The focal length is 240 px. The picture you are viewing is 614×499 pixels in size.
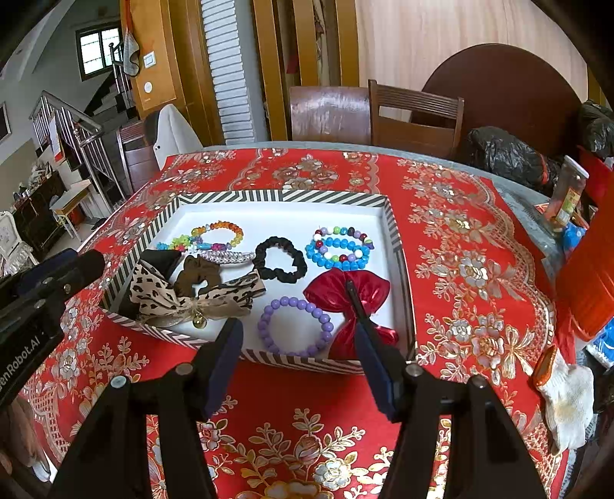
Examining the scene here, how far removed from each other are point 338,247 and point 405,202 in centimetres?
16.5

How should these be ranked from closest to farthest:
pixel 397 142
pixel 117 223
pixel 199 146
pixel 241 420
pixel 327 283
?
pixel 241 420
pixel 327 283
pixel 117 223
pixel 397 142
pixel 199 146

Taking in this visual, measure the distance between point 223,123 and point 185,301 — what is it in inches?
45.57

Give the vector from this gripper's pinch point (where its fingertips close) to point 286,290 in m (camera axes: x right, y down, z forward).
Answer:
(-0.012, -0.007, 0.115)

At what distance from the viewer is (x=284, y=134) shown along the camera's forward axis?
102.0cm

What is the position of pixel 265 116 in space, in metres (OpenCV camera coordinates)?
(-0.169, -0.802, 1.105)

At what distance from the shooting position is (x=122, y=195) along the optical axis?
180.6 centimetres

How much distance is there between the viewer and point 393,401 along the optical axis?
0.060m

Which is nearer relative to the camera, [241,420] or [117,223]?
[241,420]

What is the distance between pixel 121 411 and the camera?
0.045 metres

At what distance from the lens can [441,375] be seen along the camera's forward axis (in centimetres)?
16.5

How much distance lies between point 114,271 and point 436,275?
45.9cm

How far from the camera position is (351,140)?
33.84 inches

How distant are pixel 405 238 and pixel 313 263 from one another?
131mm

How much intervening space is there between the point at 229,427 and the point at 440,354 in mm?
199

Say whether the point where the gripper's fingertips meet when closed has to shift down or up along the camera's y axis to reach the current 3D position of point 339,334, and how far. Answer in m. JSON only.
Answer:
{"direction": "down", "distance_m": 0.026}

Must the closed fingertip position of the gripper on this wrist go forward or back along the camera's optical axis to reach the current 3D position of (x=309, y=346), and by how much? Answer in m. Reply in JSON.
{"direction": "forward", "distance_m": 0.068}

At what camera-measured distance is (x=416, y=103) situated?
0.647 metres

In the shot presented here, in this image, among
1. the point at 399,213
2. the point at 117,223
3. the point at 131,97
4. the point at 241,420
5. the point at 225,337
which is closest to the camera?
the point at 225,337

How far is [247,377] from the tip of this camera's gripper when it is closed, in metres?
0.096

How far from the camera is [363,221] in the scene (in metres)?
0.312

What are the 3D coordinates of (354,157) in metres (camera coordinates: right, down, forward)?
(0.126, -0.231, 0.468)

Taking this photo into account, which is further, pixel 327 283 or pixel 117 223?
pixel 117 223

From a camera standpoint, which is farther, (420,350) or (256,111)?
(256,111)

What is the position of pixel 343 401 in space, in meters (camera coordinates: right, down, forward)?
(0.038, 0.113, 0.165)

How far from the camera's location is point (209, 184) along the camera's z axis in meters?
0.444

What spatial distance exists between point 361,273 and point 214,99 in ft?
3.923
